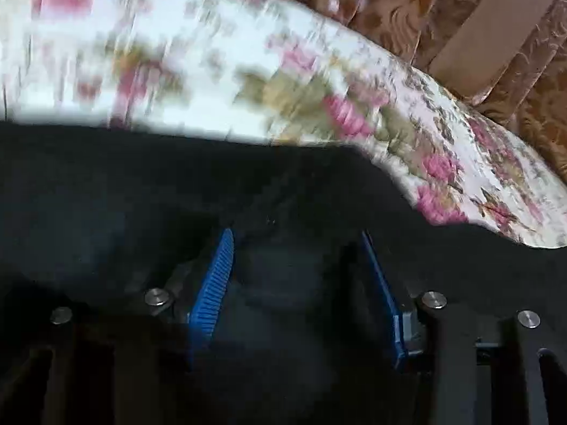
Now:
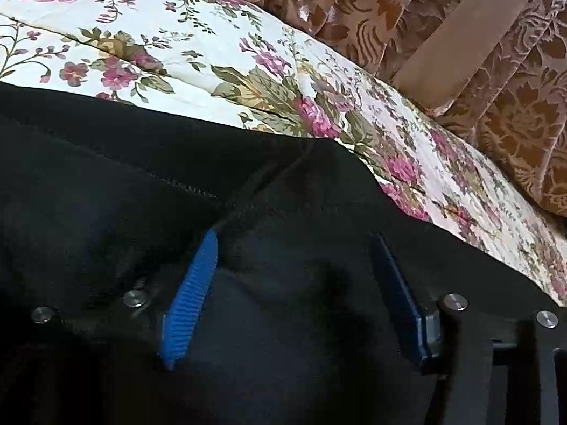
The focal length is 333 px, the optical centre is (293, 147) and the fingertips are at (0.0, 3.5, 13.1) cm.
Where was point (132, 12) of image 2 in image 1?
[150, 18]
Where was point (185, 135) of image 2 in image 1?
[196, 155]
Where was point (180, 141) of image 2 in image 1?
[193, 160]
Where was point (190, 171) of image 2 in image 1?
[204, 187]
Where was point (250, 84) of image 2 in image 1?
[276, 84]
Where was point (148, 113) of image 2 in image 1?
[155, 137]
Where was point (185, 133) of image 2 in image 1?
[195, 153]
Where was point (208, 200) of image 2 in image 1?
[221, 213]
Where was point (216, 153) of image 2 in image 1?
[228, 169]
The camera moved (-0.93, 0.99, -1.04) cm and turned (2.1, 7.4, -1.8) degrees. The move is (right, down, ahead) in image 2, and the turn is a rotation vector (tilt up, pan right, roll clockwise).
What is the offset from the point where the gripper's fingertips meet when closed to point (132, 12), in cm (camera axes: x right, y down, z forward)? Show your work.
Match in image 1: (150, 18)
Lens distortion: too large to triangulate
Depth by eye ≈ 22.7 cm
Right of the camera ≈ -12.8 cm
Down from the camera ≈ -10.8 cm
Offset = (right, down, depth) - fingertips = (-12.8, -10.8, 22.7) - (0.0, 3.5, 13.1) = (-12.8, -14.3, 9.6) cm
Between the fingers? no
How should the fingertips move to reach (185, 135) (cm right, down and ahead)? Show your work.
Match in image 1: (196, 155)
Lens distortion: too large to triangulate
Depth by eye ≈ 15.0 cm
Right of the camera ≈ -5.1 cm
Down from the camera ≈ -0.6 cm
Offset = (right, down, depth) - fingertips = (-5.1, -0.6, 15.0) - (0.0, 3.5, 13.1) = (-5.1, -4.1, 1.9) cm
Between the fingers? no
